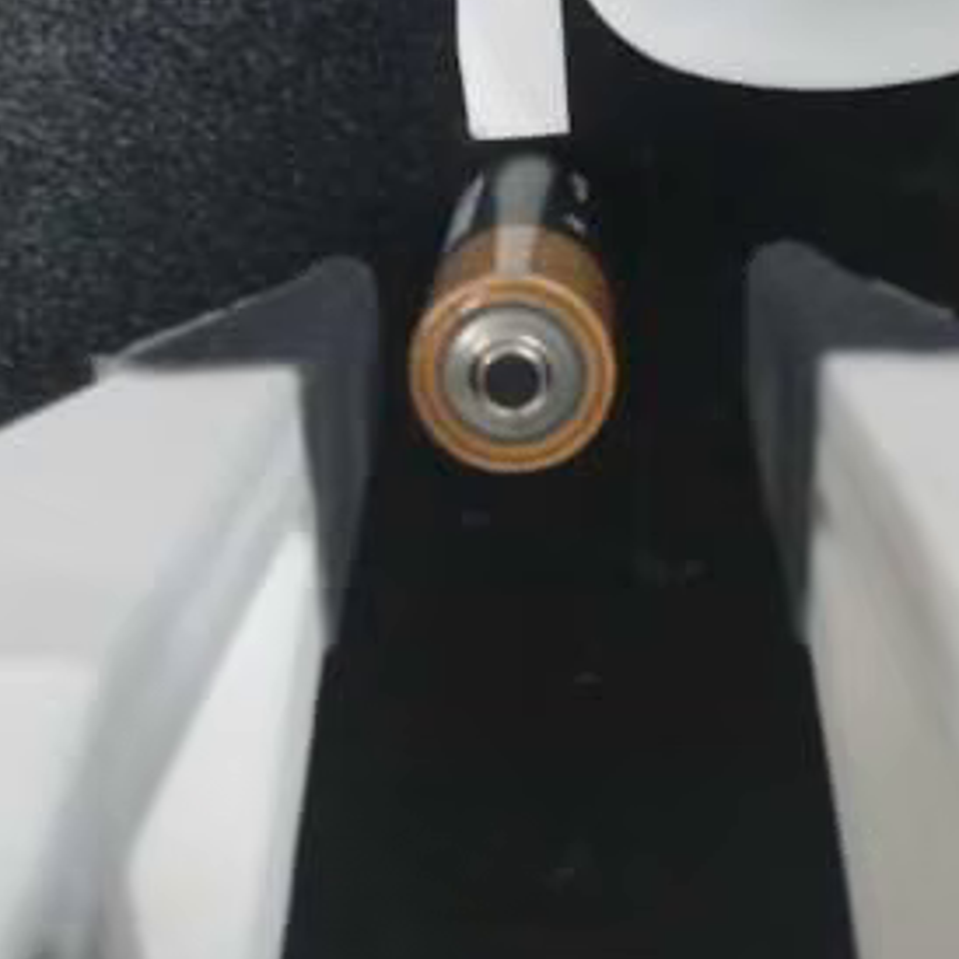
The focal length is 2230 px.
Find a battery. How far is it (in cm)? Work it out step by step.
Location: (512, 362)
Opposite edges: (425, 311), (610, 311)
Size in pixels = 610 - 425 = 185 px
True size ≈ 1.3 cm
Depth = focal length * true size / size in pixels = 2230 * 1.3 / 185 = 15.7 cm
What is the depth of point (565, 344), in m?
0.150
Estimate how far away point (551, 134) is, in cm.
19.5
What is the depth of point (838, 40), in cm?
18.0
